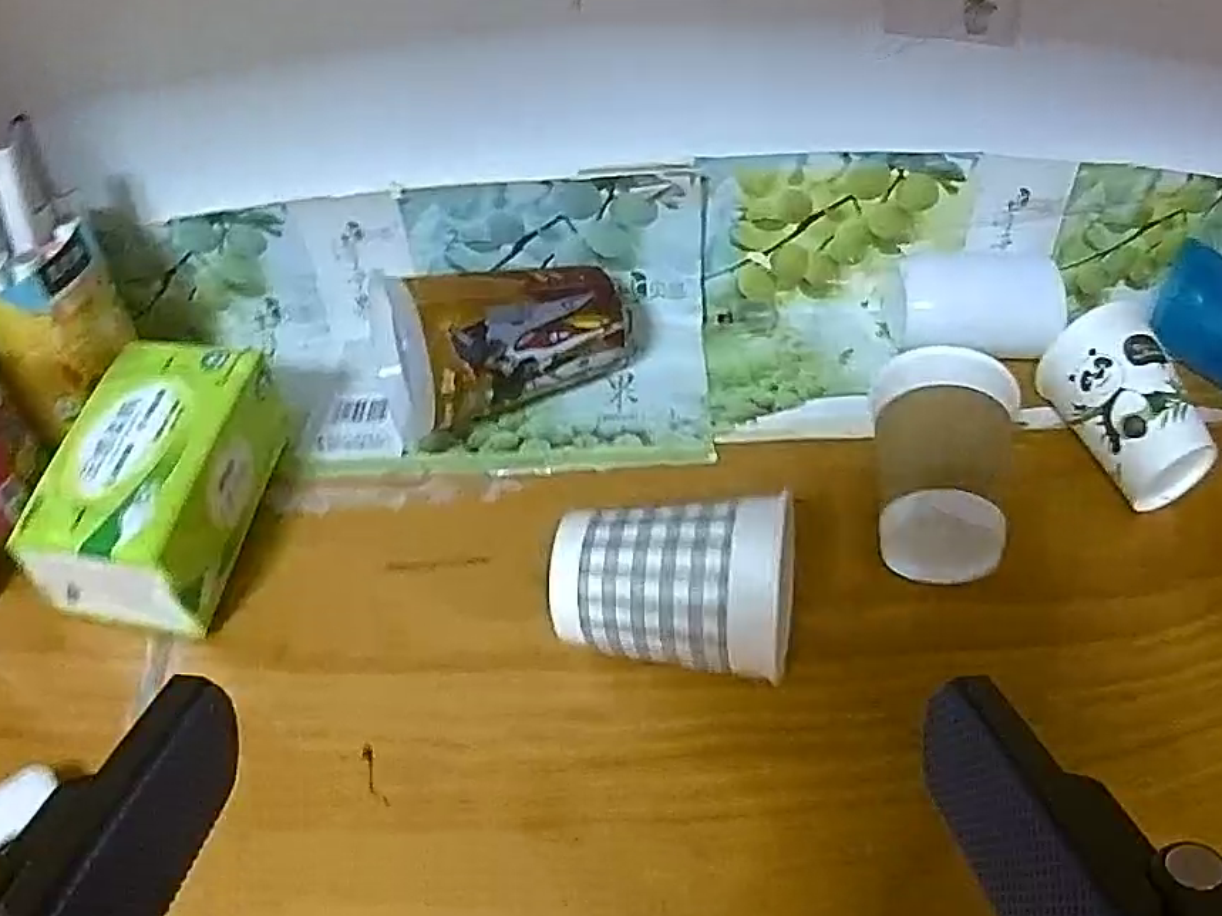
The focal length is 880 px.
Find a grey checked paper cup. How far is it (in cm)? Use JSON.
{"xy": [672, 581], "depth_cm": 29.6}
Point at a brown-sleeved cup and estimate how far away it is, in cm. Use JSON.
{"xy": [945, 461], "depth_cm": 32.7}
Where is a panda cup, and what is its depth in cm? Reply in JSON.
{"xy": [1125, 404], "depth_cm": 34.3}
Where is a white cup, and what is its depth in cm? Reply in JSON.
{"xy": [983, 303], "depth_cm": 41.1}
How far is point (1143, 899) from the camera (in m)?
0.061
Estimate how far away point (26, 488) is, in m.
0.394
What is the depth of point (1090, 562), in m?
0.345
